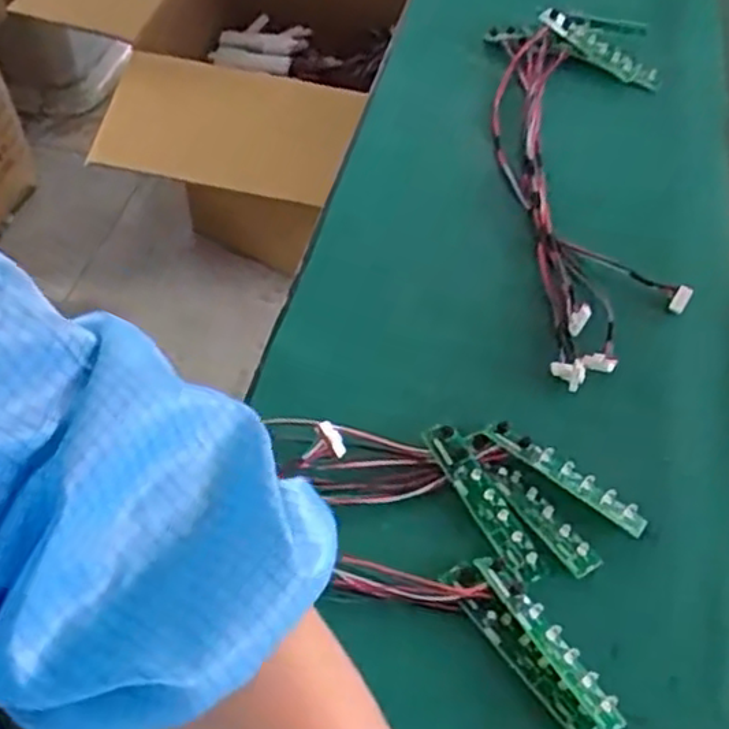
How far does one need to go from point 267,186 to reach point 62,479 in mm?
1183

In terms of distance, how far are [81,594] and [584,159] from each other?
83.9 centimetres

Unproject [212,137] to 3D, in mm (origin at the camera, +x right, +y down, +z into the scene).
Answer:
(-245, -366, 1357)

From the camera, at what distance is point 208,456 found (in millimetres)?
270

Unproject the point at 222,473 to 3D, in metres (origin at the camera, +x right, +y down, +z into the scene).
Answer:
(-0.046, 0.036, 0.269)

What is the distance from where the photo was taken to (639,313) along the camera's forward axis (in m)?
0.640

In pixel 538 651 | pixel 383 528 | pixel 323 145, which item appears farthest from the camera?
pixel 323 145

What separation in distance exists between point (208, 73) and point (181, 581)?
115.5cm

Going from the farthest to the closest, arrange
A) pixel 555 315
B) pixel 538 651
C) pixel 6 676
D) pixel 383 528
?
pixel 555 315, pixel 383 528, pixel 538 651, pixel 6 676

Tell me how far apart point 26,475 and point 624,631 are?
14.52 inches

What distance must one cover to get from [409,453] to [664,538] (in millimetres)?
171

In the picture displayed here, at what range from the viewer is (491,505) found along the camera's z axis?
526mm

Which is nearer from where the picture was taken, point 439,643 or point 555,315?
point 439,643

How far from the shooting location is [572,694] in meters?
0.457

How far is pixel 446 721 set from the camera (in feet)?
1.553

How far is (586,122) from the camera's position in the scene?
0.895 metres

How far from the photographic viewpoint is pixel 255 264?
5.367ft

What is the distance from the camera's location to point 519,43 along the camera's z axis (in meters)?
0.818

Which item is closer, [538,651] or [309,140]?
[538,651]

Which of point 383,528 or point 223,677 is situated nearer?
point 223,677

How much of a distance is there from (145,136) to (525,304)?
0.984 meters

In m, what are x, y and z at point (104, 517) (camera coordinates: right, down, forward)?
(-0.075, 0.044, 0.239)

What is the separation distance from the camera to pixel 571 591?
494mm
